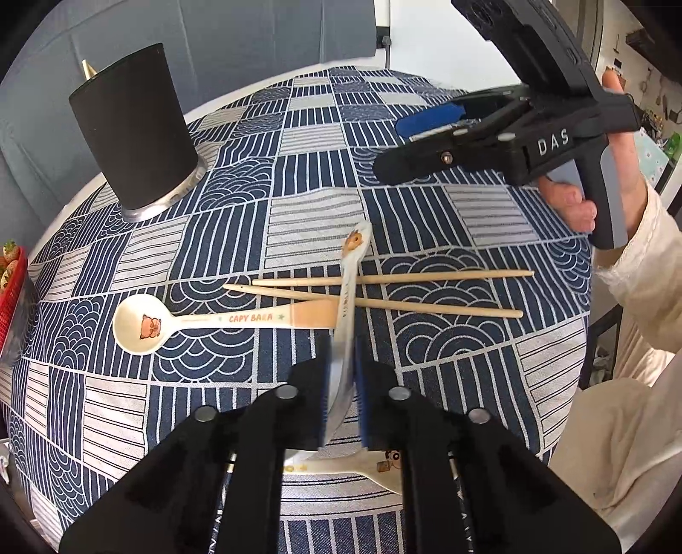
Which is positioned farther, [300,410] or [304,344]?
[304,344]

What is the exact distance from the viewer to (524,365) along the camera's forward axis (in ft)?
0.40

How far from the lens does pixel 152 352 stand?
13.4cm

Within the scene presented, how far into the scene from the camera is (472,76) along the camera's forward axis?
1.802ft

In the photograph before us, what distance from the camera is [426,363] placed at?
12.9cm

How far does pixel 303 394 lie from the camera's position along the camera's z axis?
0.08 m

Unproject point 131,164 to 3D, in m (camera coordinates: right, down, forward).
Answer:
(-0.191, -0.103, 0.165)

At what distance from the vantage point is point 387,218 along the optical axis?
0.621ft

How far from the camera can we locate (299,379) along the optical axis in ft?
0.28

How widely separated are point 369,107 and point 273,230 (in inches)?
10.80

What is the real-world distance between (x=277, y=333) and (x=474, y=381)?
0.11 m

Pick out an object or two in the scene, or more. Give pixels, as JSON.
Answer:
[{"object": "white spoon", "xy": [352, 273]}]

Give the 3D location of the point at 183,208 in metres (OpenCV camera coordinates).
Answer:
(-0.149, -0.065, 0.212)

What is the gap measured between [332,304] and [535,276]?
15.1 centimetres

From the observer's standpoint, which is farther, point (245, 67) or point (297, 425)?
point (245, 67)

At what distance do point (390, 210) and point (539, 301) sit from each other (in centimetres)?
13.2

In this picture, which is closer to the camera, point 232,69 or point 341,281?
point 341,281

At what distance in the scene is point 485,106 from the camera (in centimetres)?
13.3
